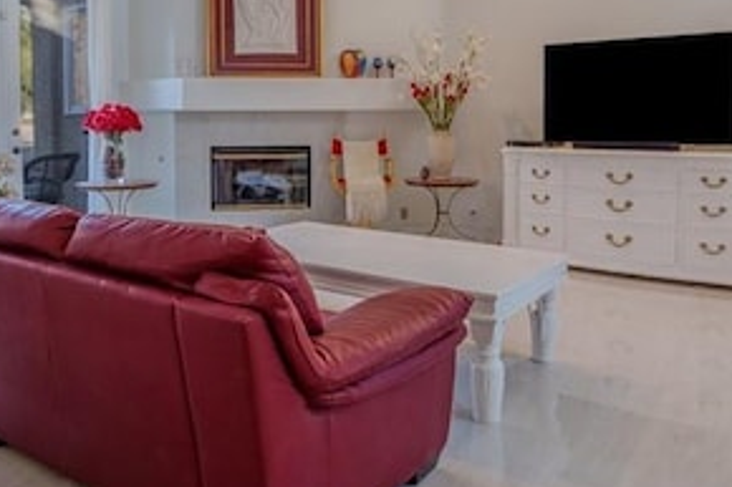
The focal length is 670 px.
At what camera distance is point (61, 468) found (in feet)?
7.21

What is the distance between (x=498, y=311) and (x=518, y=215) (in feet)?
8.24

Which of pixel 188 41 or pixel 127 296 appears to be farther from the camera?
pixel 188 41

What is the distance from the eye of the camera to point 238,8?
5.43 metres

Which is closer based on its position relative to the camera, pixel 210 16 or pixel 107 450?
pixel 107 450

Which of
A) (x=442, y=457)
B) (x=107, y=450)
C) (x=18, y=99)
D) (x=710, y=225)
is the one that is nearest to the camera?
(x=107, y=450)

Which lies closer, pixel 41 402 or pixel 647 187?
pixel 41 402

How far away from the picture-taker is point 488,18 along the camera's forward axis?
17.9 feet

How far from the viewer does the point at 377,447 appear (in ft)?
6.25

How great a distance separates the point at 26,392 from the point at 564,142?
3.76m

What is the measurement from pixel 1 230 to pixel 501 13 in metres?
4.42

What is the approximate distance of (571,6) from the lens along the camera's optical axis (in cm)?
500

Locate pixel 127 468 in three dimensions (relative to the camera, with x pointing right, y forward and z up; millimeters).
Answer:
(-642, 1933, -581)

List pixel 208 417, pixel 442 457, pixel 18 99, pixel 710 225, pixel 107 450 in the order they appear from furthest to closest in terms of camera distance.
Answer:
pixel 18 99 → pixel 710 225 → pixel 442 457 → pixel 107 450 → pixel 208 417

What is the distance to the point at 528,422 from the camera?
2.60 m

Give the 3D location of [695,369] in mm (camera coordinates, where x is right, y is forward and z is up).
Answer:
(1441, 3042, -520)

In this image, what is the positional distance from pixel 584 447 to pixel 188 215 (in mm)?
4169

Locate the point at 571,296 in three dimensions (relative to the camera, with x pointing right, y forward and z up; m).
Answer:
(1.25, 4.14, -0.28)

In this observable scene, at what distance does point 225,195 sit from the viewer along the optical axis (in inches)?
232

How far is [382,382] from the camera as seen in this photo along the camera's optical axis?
5.86ft

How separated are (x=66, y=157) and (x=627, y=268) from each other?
4462mm

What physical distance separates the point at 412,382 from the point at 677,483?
903 mm

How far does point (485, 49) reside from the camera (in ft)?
18.1
